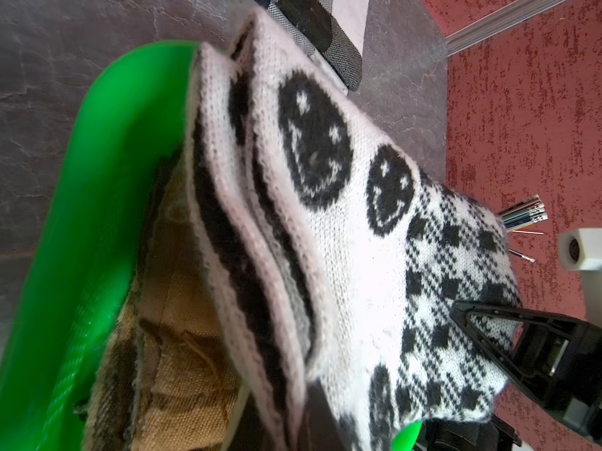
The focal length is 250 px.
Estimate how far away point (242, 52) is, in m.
0.10
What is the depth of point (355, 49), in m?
0.36
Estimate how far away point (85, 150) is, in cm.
10.6
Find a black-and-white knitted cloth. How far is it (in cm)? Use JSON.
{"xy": [345, 249], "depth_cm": 14.5}
